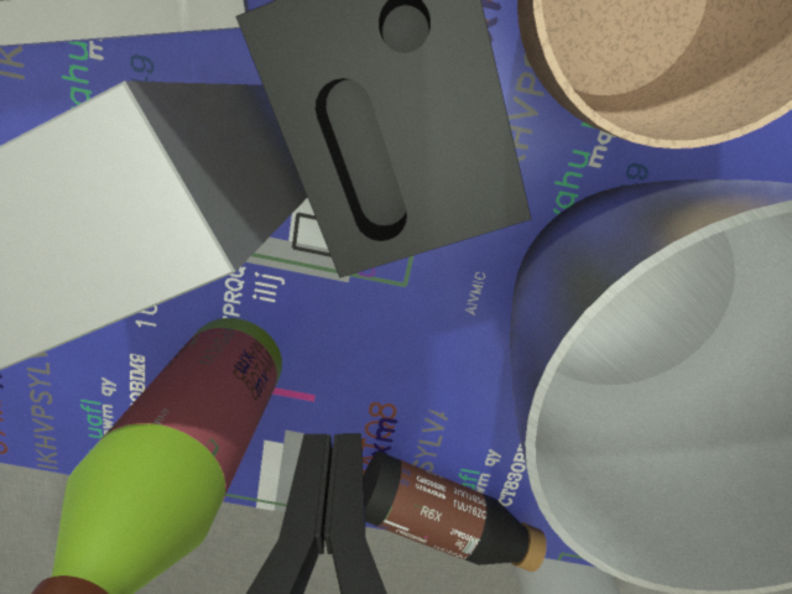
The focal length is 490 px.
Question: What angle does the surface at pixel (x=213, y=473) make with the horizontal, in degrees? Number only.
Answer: 90

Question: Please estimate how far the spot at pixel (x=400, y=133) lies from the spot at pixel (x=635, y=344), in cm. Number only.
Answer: 20.1

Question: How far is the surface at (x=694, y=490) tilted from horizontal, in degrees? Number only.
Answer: 83

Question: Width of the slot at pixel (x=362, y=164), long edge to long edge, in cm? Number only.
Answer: 2.7

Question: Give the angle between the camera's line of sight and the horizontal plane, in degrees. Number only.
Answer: 67

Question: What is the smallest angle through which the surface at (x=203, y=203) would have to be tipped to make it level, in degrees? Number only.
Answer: 89

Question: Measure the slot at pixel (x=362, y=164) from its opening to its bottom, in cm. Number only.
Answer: 3.3

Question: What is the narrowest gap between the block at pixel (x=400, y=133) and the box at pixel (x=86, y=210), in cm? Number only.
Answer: 0.5

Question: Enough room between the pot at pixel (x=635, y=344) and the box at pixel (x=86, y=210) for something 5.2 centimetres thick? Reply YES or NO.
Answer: YES

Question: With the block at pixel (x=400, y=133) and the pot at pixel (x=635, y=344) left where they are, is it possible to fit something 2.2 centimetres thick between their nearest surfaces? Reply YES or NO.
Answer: NO

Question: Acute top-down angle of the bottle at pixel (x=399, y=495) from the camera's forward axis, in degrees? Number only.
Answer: 68

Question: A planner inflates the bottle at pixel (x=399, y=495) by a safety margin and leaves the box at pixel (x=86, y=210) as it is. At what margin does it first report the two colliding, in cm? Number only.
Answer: 17.9

